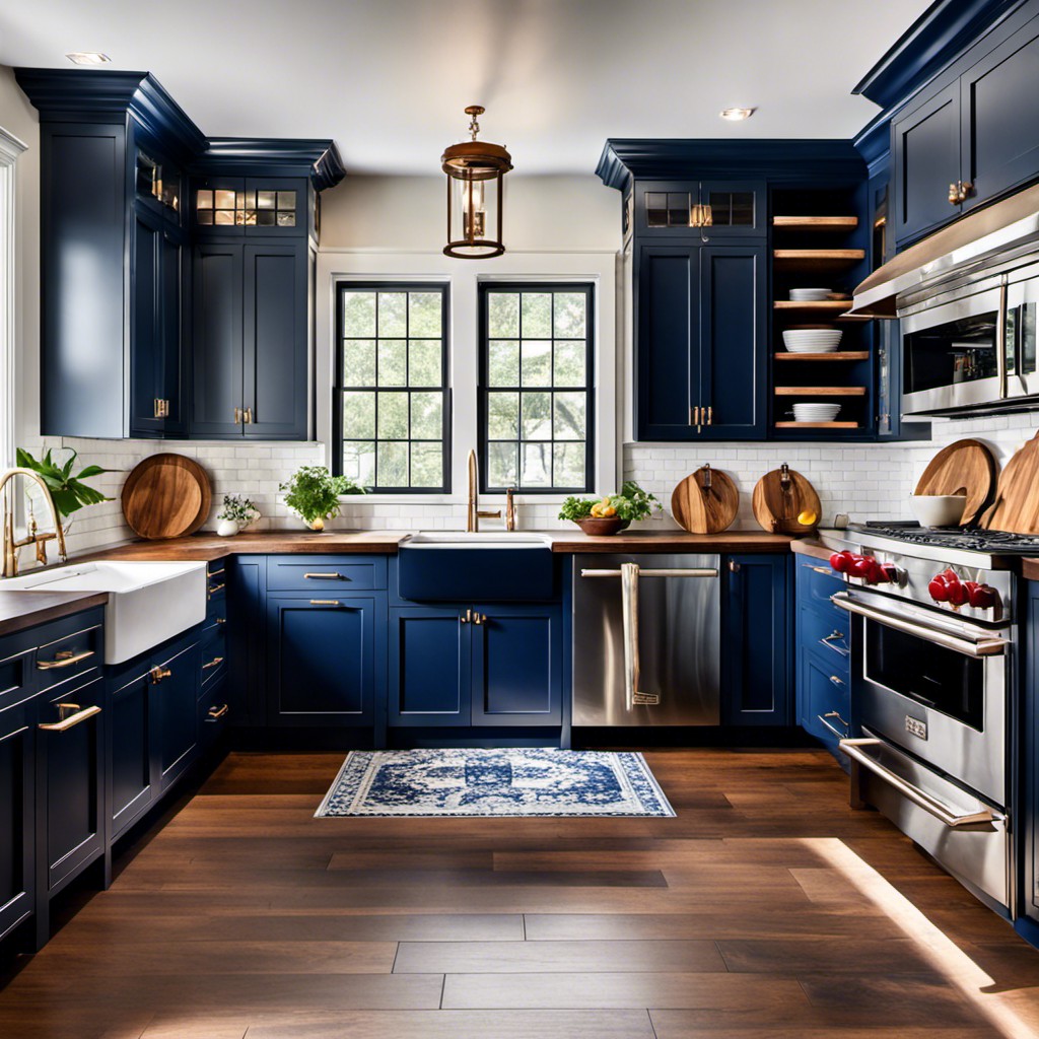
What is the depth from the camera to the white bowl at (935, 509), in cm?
350.6
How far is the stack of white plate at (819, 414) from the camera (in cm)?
459.0
